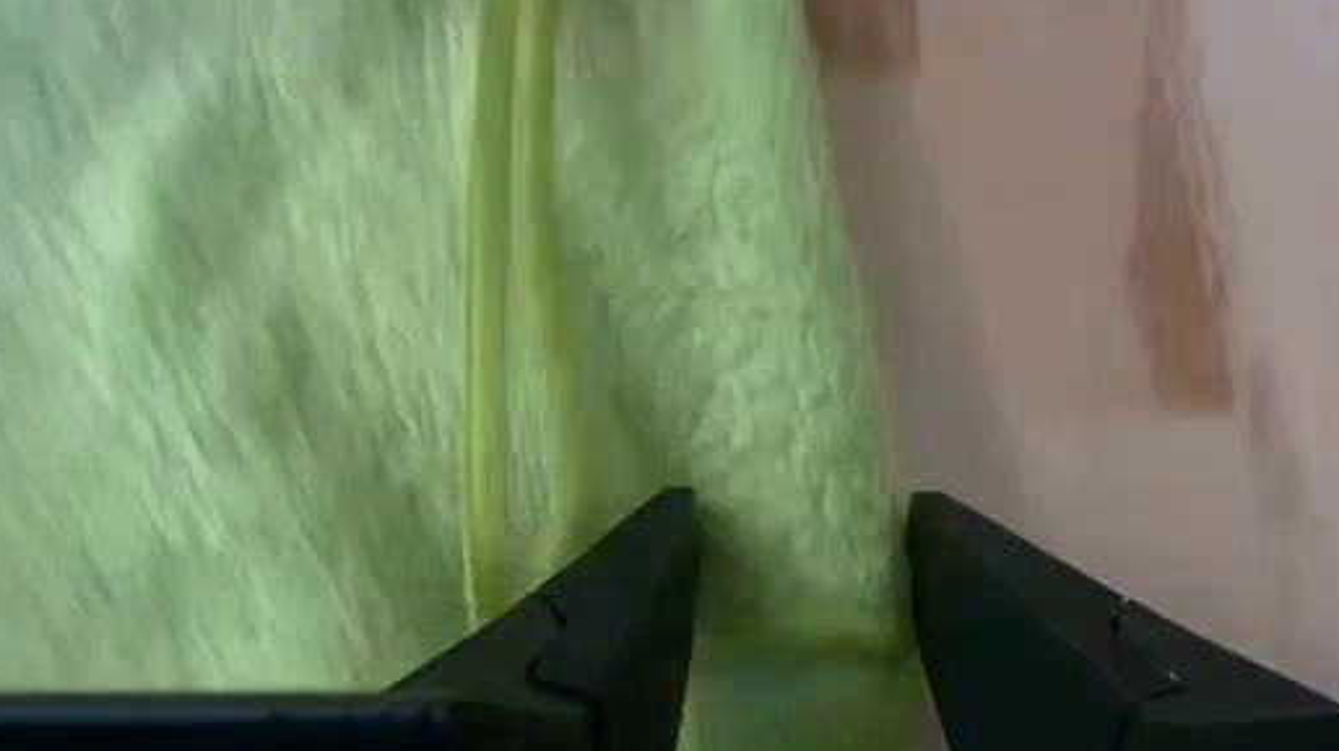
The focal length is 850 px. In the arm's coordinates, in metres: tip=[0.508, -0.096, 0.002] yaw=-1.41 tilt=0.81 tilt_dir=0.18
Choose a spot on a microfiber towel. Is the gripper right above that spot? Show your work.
Microfiber towel: pixel (284, 352)
Spot straight below the gripper: (818, 533)
Error right in the image ≈ -0.072 m
Error up in the image ≈ 0.024 m
Image right, in the arm's axes = (cos(yaw), sin(yaw)) = (cos(-1.41), sin(-1.41)) = (0.160, -0.987)
Image up, in the arm's axes = (-sin(yaw), cos(yaw)) = (0.987, 0.160)
Move = error right · image right + error up · image up = -0.072 · (0.160, -0.987) + 0.024 · (0.987, 0.160) = (0.012, 0.075) m
New position = tip + move = (0.508, -0.096) + (0.012, 0.075) = (0.520, -0.021) m
Distance to move = √(0.012² + 0.075²) = 0.076 m
Lined up (within 0.02 m)? 0.076 ≥ 0.02, so no
